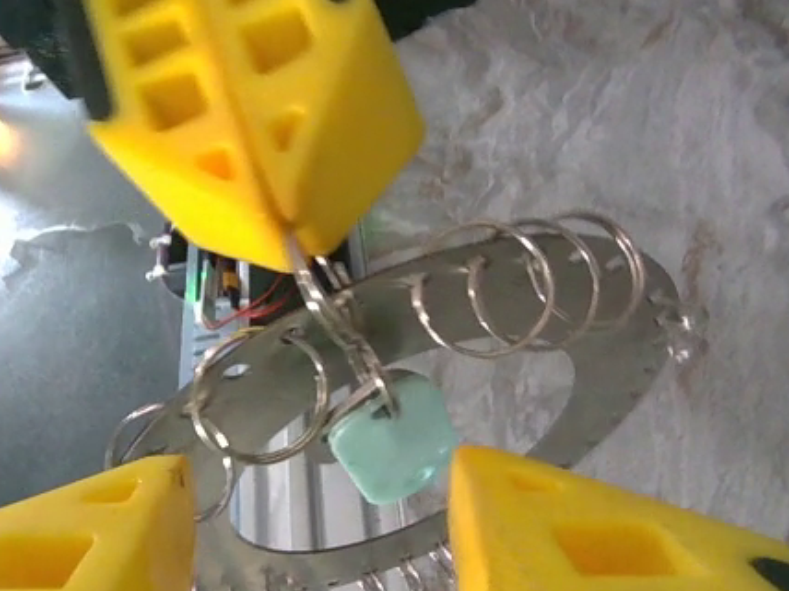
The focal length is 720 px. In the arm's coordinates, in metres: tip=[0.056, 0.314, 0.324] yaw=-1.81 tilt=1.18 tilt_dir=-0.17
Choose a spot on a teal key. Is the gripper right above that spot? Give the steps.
Teal key: at (389, 448)
Where the gripper would land: below the image
Offset right in the image ~ 0.007 m
Offset up in the image ~ 0.017 m
Image right, in the arm's axes = (cos(yaw), sin(yaw)) = (cos(-1.81), sin(-1.81)) = (-0.237, -0.972)
Image up, in the arm's axes = (-sin(yaw), cos(yaw)) = (0.972, -0.237)
Move = offset right * image right + offset up * image up = 0.007 * (-0.237, -0.972) + 0.017 * (0.972, -0.237) = (0.015, -0.011) m
Goal = tip + move = (0.056, 0.314) + (0.015, -0.011) = (0.071, 0.303) m
Length of the move = sqrt(0.015**2 + (-0.011)**2) = 0.019 m
Lined up (within 0.02 m)? 0.019 < 0.02, so yes
